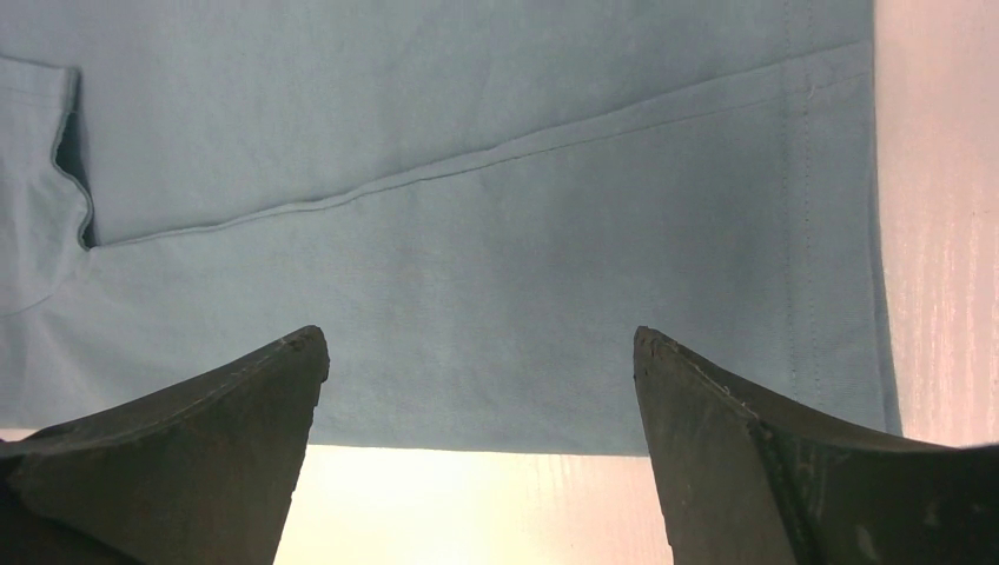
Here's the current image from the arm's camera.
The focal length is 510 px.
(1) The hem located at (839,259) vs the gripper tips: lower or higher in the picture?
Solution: In the picture, the hem located at (839,259) appears higher than the gripper tips.
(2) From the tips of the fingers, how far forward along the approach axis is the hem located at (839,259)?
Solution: It's 29mm.
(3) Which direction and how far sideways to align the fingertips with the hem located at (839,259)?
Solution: Roughly 119mm right.
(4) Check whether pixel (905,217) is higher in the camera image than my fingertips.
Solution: Yes.
